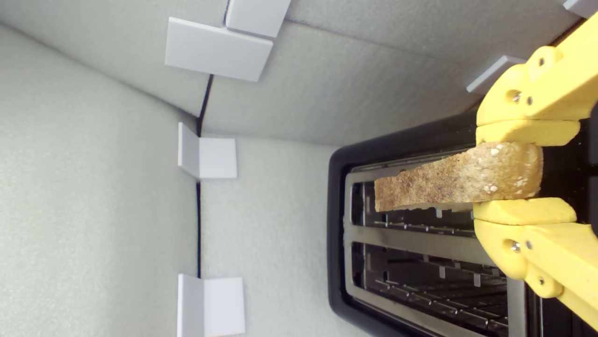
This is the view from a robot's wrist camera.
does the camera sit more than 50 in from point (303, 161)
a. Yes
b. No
b.
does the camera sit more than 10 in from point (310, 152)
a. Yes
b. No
a.
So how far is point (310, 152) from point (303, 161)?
20 mm
